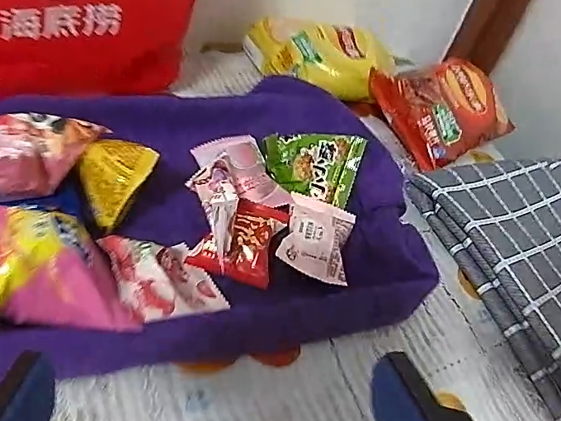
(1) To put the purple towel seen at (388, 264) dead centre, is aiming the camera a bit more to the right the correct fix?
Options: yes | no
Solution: yes
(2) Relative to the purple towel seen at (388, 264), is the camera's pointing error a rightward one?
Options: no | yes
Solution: no
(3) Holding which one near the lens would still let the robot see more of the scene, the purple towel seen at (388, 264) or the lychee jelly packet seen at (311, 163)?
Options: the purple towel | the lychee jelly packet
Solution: the lychee jelly packet
